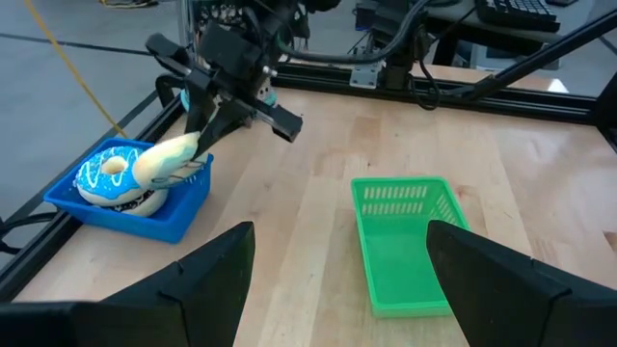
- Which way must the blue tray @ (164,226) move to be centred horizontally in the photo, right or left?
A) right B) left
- A
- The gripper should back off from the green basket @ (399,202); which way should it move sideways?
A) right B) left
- B
